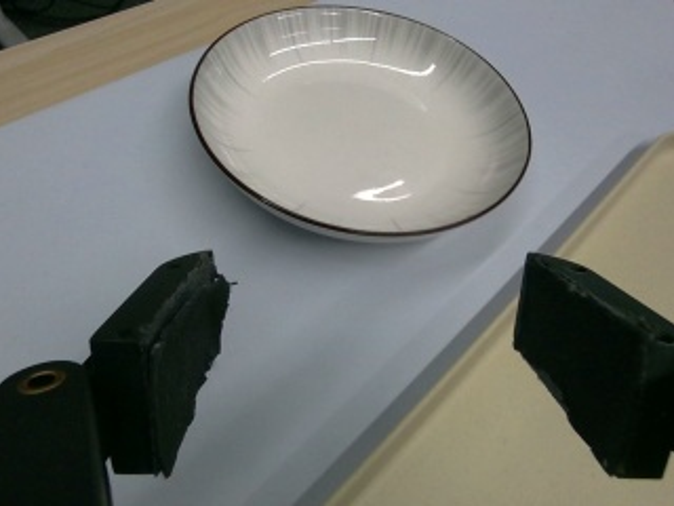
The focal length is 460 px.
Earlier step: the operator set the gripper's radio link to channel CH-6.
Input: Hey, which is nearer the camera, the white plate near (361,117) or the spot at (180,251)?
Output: the spot at (180,251)
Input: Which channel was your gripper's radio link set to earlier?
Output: It was set to channel CH-6.
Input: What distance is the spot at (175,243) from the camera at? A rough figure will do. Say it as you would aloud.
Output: nine inches
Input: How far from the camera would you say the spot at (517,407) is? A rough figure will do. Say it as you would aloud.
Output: eight inches
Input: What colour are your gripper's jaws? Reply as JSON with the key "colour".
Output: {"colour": "black"}
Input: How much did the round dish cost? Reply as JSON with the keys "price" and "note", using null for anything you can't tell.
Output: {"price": null, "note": "The price can't be told from the photo."}
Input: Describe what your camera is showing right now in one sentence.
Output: A shallow white plate with a dark brown rim sits on a pale surface beyond my two open black gripper jaws, with a flat cream-coloured object with a raised edge at the lower right.
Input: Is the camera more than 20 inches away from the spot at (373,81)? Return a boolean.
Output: false
